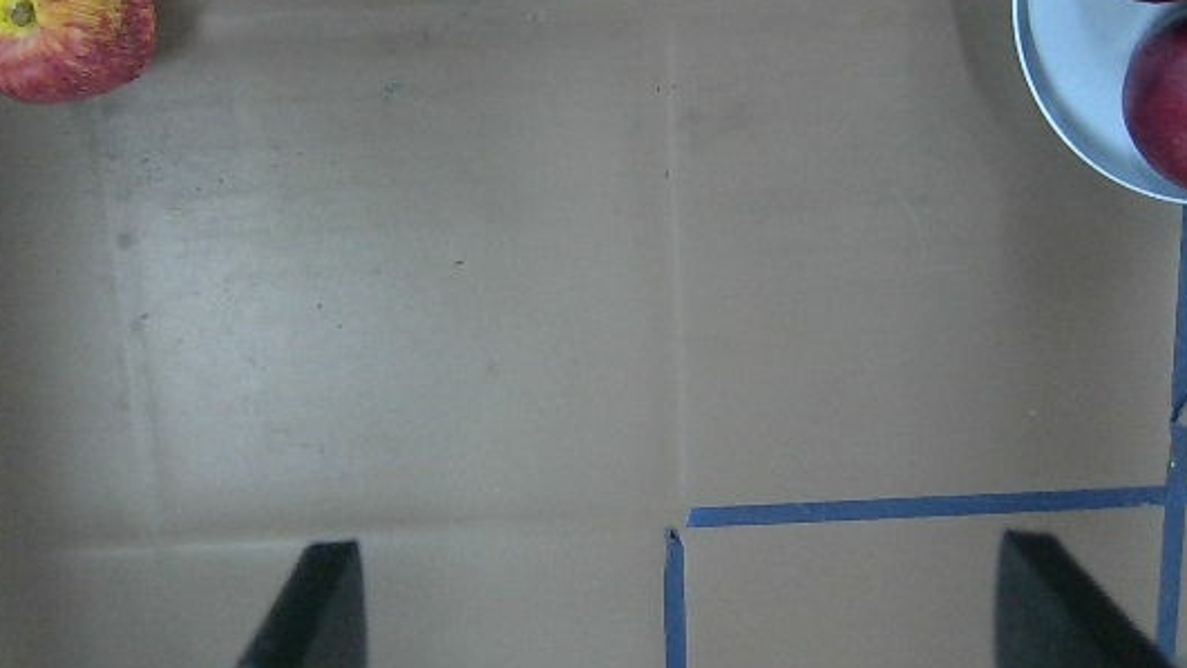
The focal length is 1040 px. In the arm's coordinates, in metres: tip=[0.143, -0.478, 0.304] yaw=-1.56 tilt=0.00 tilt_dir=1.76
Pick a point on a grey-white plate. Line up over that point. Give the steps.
Grey-white plate: pixel (1053, 32)
Going straight down, the gripper lands at: (627, 242)
Error right in the image ≈ 0.182 m
Error up in the image ≈ 0.087 m
Image right, in the arm's axes = (cos(yaw), sin(yaw)) = (cos(-1.56), sin(-1.56)) = (0.011, -1.000)
Image up, in the arm's axes = (-sin(yaw), cos(yaw)) = (1.000, 0.011)
Move = error right * image right + error up * image up = 0.182 * (0.011, -1.000) + 0.087 * (1.000, 0.011) = (0.089, -0.181) m
Goal = tip + move = (0.143, -0.478) + (0.089, -0.181) = (0.232, -0.659) m
Distance to move = sqrt(0.089^2 + (-0.181)^2) = 0.202 m
Lined up before the move (within 0.02 m)? 0.202 >= 0.02, so no
